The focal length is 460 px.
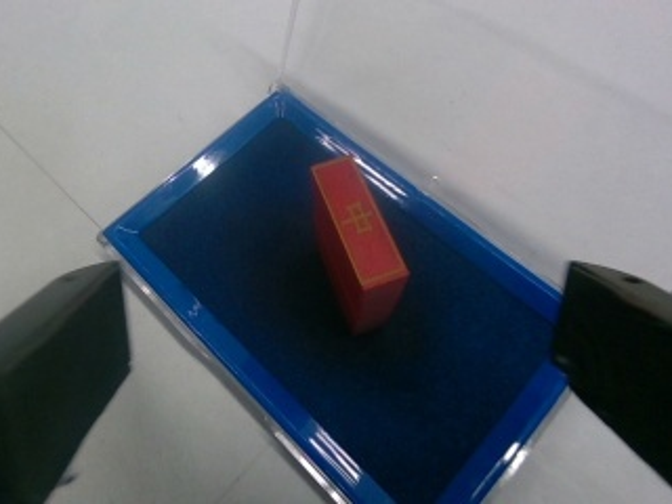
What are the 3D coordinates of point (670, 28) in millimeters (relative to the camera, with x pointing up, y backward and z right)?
(95, -205, 141)

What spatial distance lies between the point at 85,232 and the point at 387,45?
0.146 metres

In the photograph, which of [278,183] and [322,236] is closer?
[322,236]

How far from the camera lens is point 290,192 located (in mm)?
152

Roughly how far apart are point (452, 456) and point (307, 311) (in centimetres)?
5.4

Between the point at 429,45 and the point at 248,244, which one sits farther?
the point at 429,45

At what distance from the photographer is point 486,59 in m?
0.197

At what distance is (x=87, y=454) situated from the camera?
5.17 inches

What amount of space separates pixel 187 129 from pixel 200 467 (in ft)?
0.411

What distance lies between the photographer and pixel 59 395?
0.066 metres

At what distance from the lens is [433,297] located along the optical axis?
0.138m

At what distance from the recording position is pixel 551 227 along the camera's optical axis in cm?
16.6

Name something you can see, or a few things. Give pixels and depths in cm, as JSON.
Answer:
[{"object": "red block", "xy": [358, 244], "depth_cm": 9.8}]

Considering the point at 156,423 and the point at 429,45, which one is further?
the point at 429,45

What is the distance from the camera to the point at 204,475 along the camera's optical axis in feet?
0.428

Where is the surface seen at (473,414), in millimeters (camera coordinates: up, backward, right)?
(-44, -125, 37)

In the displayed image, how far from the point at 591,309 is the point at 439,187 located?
0.092 m

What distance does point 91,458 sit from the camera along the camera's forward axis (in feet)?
0.430
